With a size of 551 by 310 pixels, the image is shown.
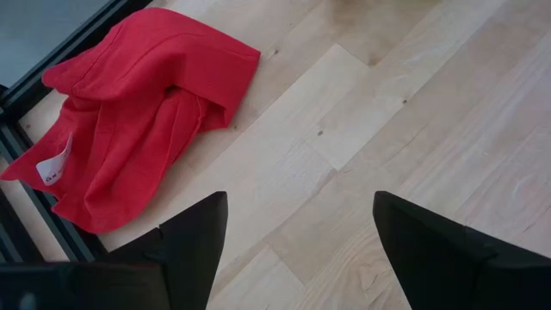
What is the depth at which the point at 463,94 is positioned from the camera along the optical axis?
25.5 centimetres

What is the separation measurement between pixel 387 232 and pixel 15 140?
1.225 ft

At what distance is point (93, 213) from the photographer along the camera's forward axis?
0.247 metres

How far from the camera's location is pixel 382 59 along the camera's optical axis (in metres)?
0.275

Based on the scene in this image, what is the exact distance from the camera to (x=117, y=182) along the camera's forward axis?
0.855 feet

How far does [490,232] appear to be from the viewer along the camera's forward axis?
22.5 cm

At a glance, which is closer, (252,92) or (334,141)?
(334,141)

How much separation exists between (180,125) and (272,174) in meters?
0.096

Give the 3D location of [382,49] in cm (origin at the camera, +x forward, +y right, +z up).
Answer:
(27.7, 10.5, 10.8)

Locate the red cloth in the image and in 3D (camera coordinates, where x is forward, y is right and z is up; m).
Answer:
(139, 113), at (0.265, -0.132, 0.042)

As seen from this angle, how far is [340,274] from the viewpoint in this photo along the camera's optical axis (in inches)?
9.22

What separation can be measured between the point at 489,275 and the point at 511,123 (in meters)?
0.254

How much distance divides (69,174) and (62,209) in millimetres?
39

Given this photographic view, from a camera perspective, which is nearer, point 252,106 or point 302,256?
point 302,256

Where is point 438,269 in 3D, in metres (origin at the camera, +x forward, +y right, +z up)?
(0.071, 0.041, -0.029)

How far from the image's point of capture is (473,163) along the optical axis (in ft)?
0.787

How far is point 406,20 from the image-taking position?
28.1 centimetres

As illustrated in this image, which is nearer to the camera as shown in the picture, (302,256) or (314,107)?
(302,256)
